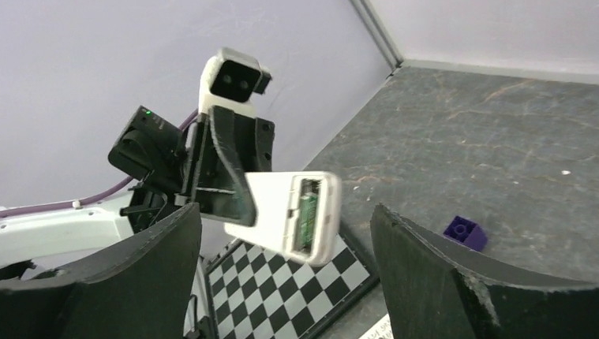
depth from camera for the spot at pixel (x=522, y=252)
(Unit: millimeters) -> 412 mm or so.
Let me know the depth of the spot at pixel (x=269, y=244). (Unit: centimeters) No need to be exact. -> The spot at pixel (x=269, y=244) sits about 22 cm away.
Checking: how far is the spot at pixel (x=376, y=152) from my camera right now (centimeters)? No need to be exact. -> Close to 70 cm.
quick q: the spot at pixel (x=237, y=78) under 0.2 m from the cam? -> No
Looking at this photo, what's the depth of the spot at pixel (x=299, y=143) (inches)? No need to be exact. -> The spot at pixel (x=299, y=143) sits about 35 in away.
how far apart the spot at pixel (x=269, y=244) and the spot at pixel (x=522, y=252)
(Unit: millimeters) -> 350 mm or so.
